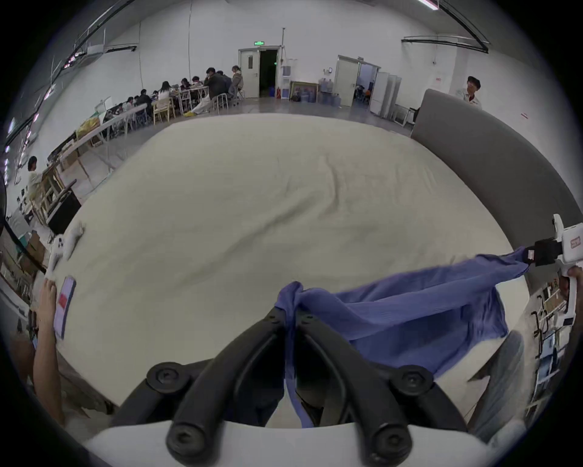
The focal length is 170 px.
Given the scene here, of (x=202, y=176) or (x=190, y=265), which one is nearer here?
(x=190, y=265)

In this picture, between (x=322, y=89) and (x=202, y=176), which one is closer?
(x=202, y=176)

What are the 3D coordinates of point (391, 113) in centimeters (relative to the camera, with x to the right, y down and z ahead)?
(371.6, -449.6, 467.8)

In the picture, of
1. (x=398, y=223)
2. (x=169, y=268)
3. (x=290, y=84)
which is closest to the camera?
(x=169, y=268)

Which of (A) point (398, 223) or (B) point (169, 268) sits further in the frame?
(A) point (398, 223)

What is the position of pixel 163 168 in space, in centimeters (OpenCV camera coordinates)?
(-44.8, -23.0, 46.8)

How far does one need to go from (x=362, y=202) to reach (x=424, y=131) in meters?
1.242

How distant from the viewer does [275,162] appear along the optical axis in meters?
0.489

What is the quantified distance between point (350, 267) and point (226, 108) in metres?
5.178

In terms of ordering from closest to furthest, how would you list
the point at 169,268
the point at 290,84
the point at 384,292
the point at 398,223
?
the point at 384,292 → the point at 169,268 → the point at 398,223 → the point at 290,84

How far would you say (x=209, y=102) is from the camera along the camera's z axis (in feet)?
10.294

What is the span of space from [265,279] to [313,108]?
5266 mm

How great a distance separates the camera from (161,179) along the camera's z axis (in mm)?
422

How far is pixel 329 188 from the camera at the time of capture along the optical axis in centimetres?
41.7

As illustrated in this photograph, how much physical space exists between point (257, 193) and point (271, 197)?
36mm

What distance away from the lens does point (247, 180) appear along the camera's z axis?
1.373 feet

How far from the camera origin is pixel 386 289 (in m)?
0.181

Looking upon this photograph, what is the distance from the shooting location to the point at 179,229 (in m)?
0.301

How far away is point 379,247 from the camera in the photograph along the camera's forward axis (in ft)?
1.017

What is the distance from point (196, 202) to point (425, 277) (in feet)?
1.516

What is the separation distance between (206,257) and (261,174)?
10.66 inches

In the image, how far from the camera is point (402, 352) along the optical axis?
0.131 meters

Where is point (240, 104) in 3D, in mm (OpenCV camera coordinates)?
(-1535, -3907, 4089)
